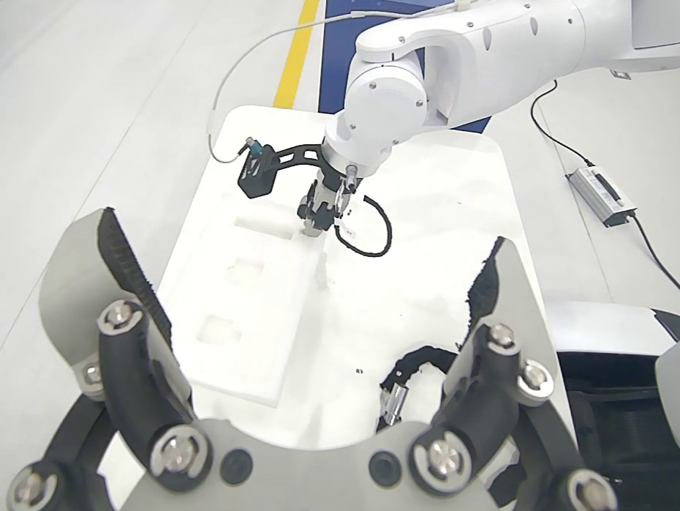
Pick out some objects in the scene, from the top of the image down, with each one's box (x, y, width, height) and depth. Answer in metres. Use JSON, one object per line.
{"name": "silver power adapter", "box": [567, 165, 69, 62], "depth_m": 1.384}
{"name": "white foam tray", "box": [163, 190, 162, 216], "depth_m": 0.484}

